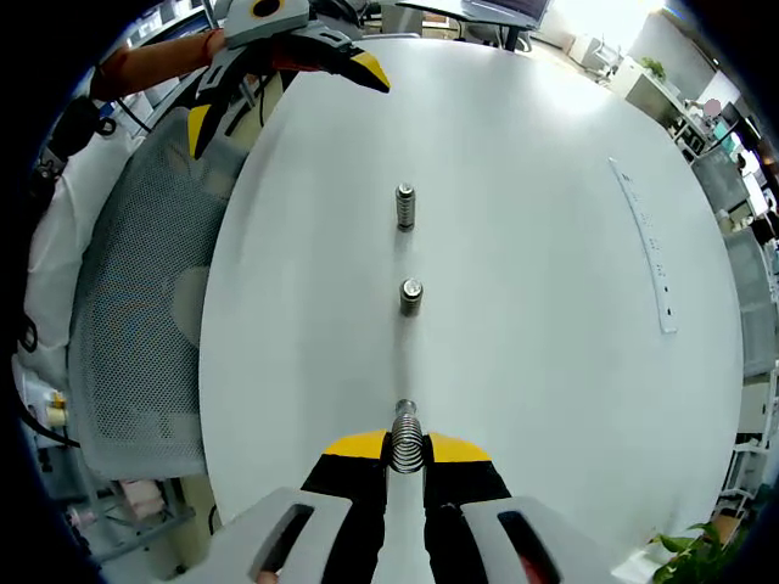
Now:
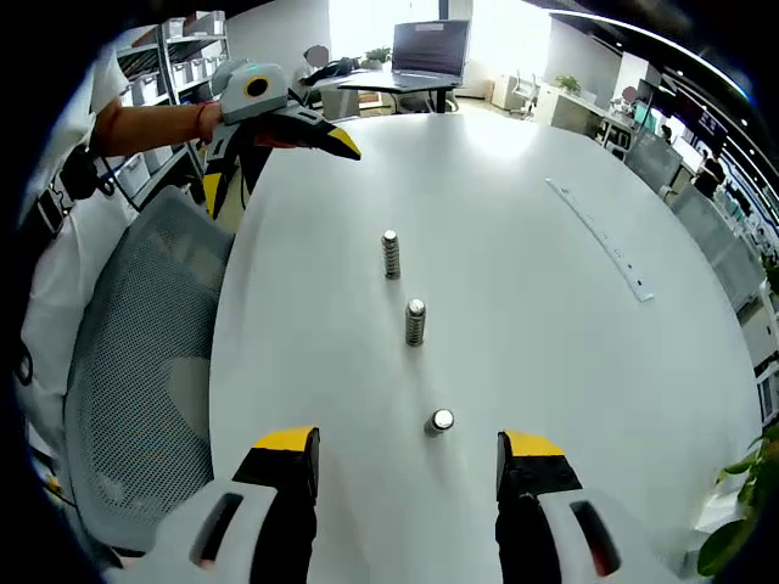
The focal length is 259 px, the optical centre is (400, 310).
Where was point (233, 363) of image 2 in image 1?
[228, 298]
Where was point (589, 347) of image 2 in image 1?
[592, 366]
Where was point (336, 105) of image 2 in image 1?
[396, 19]
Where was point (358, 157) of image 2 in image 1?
[386, 89]
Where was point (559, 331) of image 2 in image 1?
[567, 339]
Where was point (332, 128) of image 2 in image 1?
[358, 52]
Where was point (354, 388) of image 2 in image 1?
[339, 347]
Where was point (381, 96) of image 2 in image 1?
[448, 19]
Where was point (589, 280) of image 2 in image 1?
[619, 291]
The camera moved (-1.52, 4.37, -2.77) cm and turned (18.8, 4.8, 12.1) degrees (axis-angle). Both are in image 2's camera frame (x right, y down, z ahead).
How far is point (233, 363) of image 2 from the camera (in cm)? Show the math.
Match in image 1: (228, 298)
Lens distortion: too large to triangulate
Depth by eye ~ 23.0 cm
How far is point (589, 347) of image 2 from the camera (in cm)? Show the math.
Match in image 1: (592, 366)
Lens distortion: too large to triangulate
Depth by eye ~ 23.2 cm
